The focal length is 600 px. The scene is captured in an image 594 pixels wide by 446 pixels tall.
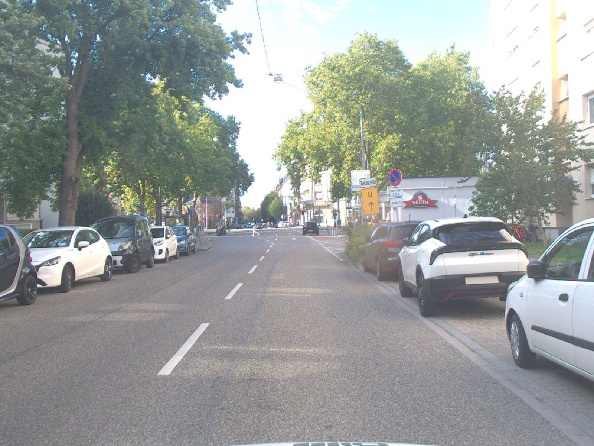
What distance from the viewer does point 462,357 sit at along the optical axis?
6.85 m

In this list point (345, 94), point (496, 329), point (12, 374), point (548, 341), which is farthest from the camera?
point (345, 94)

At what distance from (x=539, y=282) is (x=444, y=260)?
11.1 ft

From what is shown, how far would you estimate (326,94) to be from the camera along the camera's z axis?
53355 millimetres

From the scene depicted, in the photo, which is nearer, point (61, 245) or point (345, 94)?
point (61, 245)

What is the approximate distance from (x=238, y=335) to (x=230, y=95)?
73.1 ft

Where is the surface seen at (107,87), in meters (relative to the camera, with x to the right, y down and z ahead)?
(-8.45, -5.77, 26.88)

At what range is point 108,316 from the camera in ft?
32.7

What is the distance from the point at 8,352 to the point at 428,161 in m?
50.6

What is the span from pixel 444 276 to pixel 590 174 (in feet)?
60.7

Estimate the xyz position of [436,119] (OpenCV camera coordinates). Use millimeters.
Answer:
(13447, -9508, 57280)

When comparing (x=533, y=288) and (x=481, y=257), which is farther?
(x=481, y=257)

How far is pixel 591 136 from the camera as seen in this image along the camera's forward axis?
78.9 ft

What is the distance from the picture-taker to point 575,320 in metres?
5.09

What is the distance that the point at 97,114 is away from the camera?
27437 mm

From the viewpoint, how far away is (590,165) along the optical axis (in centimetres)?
2469

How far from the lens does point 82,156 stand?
28307 mm

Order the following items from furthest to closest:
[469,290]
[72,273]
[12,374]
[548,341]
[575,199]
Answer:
[575,199] → [72,273] → [469,290] → [12,374] → [548,341]

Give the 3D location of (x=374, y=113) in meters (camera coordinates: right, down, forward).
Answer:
(6.99, -9.40, 53.91)

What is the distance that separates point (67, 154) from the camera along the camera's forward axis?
26.5 metres

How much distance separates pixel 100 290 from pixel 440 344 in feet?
30.6

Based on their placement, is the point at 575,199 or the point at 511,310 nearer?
the point at 511,310

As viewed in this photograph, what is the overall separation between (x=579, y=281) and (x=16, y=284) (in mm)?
9788
